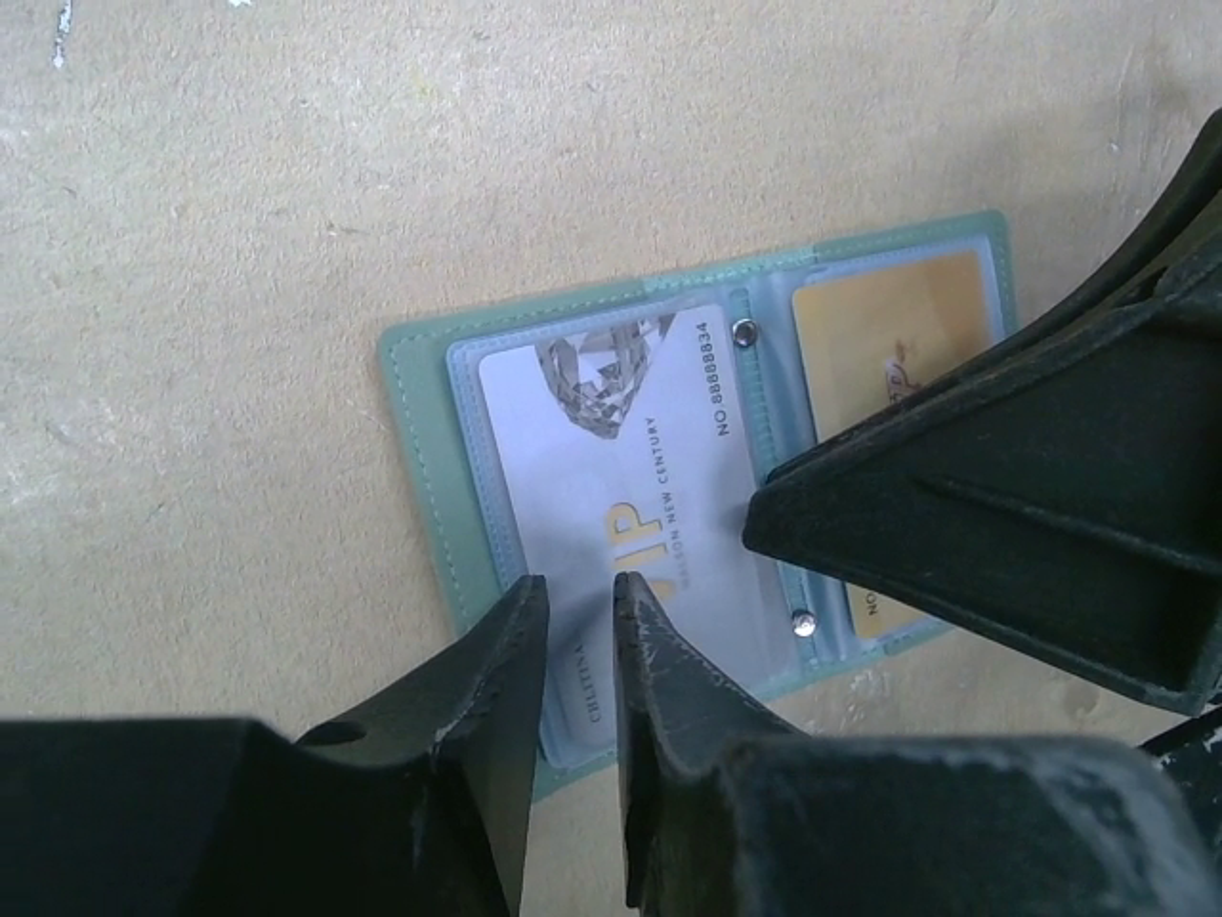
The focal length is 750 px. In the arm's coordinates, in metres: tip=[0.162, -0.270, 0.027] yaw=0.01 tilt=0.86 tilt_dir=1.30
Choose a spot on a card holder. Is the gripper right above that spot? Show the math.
Card holder: pixel (430, 476)
Spot straight below the gripper: (566, 581)
Error right in the picture ≈ -0.028 m
Error up in the picture ≈ 0.022 m
Picture right, in the arm's axes = (cos(yaw), sin(yaw)) = (cos(0.01), sin(0.01)) = (1.000, 0.010)
Picture up, in the arm's axes = (-sin(yaw), cos(yaw)) = (-0.010, 1.000)
Move = error right * picture right + error up * picture up = -0.028 * (1.000, 0.010) + 0.022 * (-0.010, 1.000) = (-0.028, 0.022) m
Goal = tip + move = (0.162, -0.270) + (-0.028, 0.022) = (0.134, -0.248) m
Length of the move = sqrt((-0.028)^2 + 0.022^2) = 0.036 m
Lined up (within 0.02 m)? 0.036 >= 0.02, so no
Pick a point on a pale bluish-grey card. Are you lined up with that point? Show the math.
Pale bluish-grey card: pixel (611, 449)
Spot straight below the gripper: (566, 581)
Error right in the picture ≈ 0.010 m
Error up in the picture ≈ 0.028 m
Picture right, in the arm's axes = (cos(yaw), sin(yaw)) = (cos(0.01), sin(0.01)) = (1.000, 0.010)
Picture up, in the arm's axes = (-sin(yaw), cos(yaw)) = (-0.010, 1.000)
Move = error right * picture right + error up * picture up = 0.010 * (1.000, 0.010) + 0.028 * (-0.010, 1.000) = (0.010, 0.028) m
Goal = tip + move = (0.162, -0.270) + (0.010, 0.028) = (0.172, -0.242) m
Length of the move = sqrt(0.010^2 + 0.028^2) = 0.030 m
Lined up (within 0.02 m)? 0.030 >= 0.02, so no
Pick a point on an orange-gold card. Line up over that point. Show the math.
Orange-gold card: pixel (898, 316)
Spot straight below the gripper: (566, 581)
Error right in the picture ≈ 0.084 m
Error up in the picture ≈ 0.062 m
Picture right, in the arm's axes = (cos(yaw), sin(yaw)) = (cos(0.01), sin(0.01)) = (1.000, 0.010)
Picture up, in the arm's axes = (-sin(yaw), cos(yaw)) = (-0.010, 1.000)
Move = error right * picture right + error up * picture up = 0.084 * (1.000, 0.010) + 0.062 * (-0.010, 1.000) = (0.083, 0.063) m
Goal = tip + move = (0.162, -0.270) + (0.083, 0.063) = (0.245, -0.207) m
Length of the move = sqrt(0.083^2 + 0.063^2) = 0.104 m
Lined up already (within 0.02 m)? 0.104 >= 0.02, so no
